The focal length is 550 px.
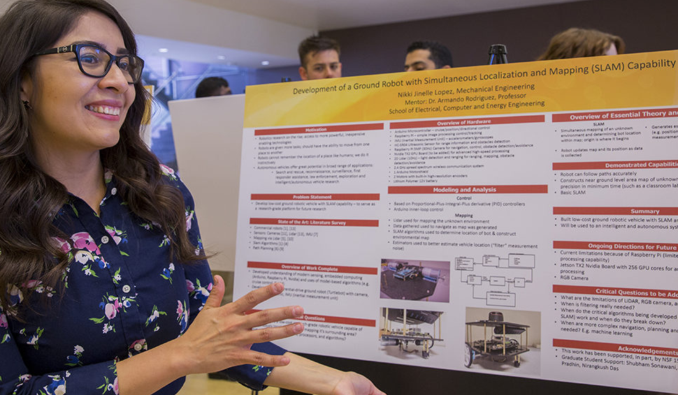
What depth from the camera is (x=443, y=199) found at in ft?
4.64

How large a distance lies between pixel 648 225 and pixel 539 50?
7.39 m

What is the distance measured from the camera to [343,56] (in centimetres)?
958

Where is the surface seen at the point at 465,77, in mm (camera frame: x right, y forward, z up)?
(320, 1425, 306)

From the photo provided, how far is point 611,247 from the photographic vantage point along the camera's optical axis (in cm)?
129

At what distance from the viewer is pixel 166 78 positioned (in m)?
8.22

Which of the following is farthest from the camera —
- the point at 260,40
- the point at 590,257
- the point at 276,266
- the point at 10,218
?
the point at 260,40

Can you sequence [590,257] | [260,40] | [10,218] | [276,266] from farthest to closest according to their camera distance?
[260,40] > [276,266] > [590,257] > [10,218]

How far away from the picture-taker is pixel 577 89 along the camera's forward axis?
134cm

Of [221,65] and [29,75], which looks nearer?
[29,75]

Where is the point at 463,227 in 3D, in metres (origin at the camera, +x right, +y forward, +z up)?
(0.31, 1.39, -0.08)

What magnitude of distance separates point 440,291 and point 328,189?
0.40m

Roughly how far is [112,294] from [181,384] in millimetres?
324

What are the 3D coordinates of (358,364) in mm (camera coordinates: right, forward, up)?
(50, 1445, -434)

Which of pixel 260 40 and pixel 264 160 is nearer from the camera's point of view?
pixel 264 160

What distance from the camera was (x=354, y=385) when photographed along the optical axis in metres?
1.27

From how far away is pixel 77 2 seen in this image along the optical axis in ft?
3.79

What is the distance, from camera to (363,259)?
1.47 m

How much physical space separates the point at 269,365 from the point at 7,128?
69 centimetres

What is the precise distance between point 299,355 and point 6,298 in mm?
775

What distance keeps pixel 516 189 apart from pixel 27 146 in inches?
43.4

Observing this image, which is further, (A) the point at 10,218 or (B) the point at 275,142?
(B) the point at 275,142

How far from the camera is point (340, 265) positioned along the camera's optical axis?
149 centimetres
